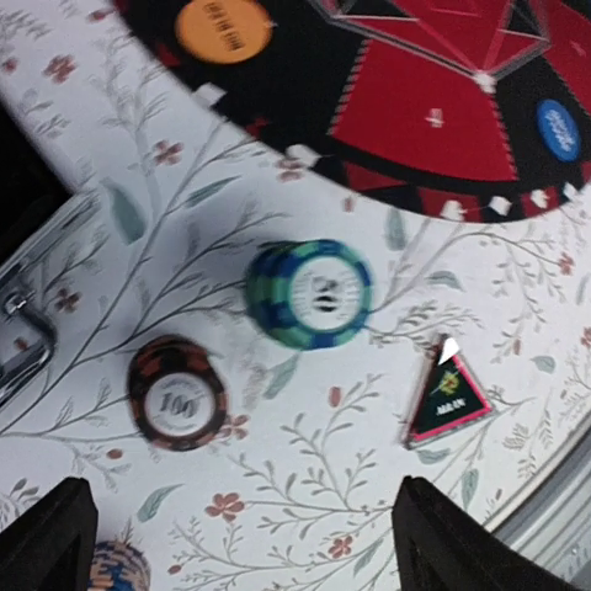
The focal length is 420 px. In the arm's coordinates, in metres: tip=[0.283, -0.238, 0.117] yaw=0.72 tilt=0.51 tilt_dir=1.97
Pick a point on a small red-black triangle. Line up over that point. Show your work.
Small red-black triangle: pixel (452, 400)
Spot straight below the gripper: (215, 427)
Gap right in the image ~ 0.139 m
Gap up in the image ~ -0.009 m (as if seen from straight overhead; perspective puts the point's pixel above the landing spot)
Image right, in the arm's axes = (cos(yaw), sin(yaw)) = (cos(0.72), sin(0.72)) = (0.752, 0.659)
Image up, in the arm's axes = (-sin(yaw), cos(yaw)) = (-0.659, 0.752)
Move = gap right * image right + gap up * image up = 0.139 * (0.752, 0.659) + (-0.009) * (-0.659, 0.752) = (0.110, 0.085) m
Target = tip + move = (0.283, -0.238) + (0.110, 0.085) = (0.393, -0.153) m
Length of the move = sqrt(0.110**2 + 0.085**2) = 0.139 m
Lined up already (within 0.02 m)? 0.139 >= 0.02, so no
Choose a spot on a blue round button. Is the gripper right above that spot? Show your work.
Blue round button: pixel (559, 132)
Spot straight below the gripper: (215, 427)
Gap right in the image ~ 0.254 m
Gap up in the image ~ 0.172 m
Image right, in the arm's axes = (cos(yaw), sin(yaw)) = (cos(0.72), sin(0.72)) = (0.752, 0.659)
Image up, in the arm's axes = (-sin(yaw), cos(yaw)) = (-0.659, 0.752)
Move = gap right * image right + gap up * image up = 0.254 * (0.752, 0.659) + 0.172 * (-0.659, 0.752) = (0.078, 0.297) m
Target = tip + move = (0.283, -0.238) + (0.078, 0.297) = (0.361, 0.059) m
Length of the move = sqrt(0.078**2 + 0.297**2) = 0.307 m
Lined up (within 0.02 m)? 0.307 >= 0.02, so no
